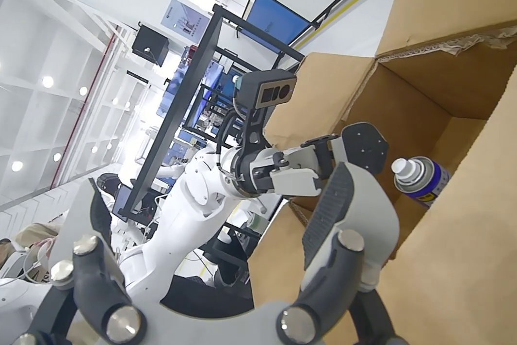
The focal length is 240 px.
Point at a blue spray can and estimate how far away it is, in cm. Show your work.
Pixel: (423, 181)
Edges: (405, 195), (429, 159)
Size in pixels = sqrt((429 - 405)**2 + (195 - 159)**2) = 43 px
Physical size ~ 4.5 cm
Depth = focal length * physical size / size in pixels = 240 * 4.5 / 43 = 25.1 cm
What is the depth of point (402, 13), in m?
0.265
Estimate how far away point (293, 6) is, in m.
3.078
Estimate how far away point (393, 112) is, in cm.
32.6
